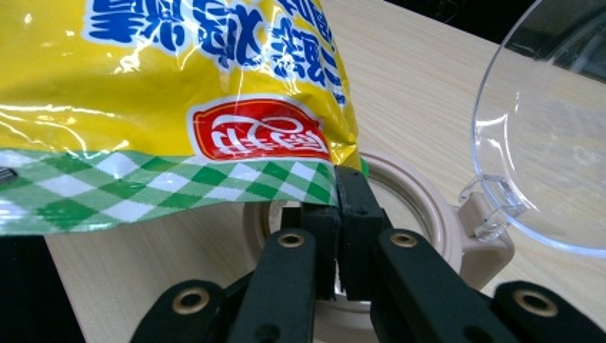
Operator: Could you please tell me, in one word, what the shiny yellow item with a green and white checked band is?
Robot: Bag
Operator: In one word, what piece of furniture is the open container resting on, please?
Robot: Table
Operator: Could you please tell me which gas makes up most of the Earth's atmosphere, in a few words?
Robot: Nitrogen gas
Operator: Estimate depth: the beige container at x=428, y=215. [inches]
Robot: 4.8 inches.
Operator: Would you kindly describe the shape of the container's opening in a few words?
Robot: Round, like a circle
